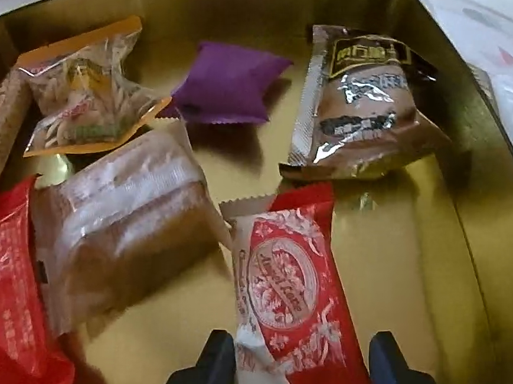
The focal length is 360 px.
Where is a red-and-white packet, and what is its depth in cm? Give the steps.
Position in the image: (301, 368)
Edge pixels: (238, 318), (344, 297)
Apparent size = sqrt((344 - 238)**2 + (318 - 297)**2) = 108 px
True size ~ 3.9 cm
Depth = focal length * true size / apparent size = 360 * 3.9 / 108 = 13.0 cm
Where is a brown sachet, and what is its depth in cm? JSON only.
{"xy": [360, 124], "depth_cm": 16.0}
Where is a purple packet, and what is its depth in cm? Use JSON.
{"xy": [229, 78], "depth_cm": 16.2}
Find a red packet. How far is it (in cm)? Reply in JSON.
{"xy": [19, 374], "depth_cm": 9.9}
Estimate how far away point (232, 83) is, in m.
0.16
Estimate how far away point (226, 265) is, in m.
0.15
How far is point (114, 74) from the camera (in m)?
0.15
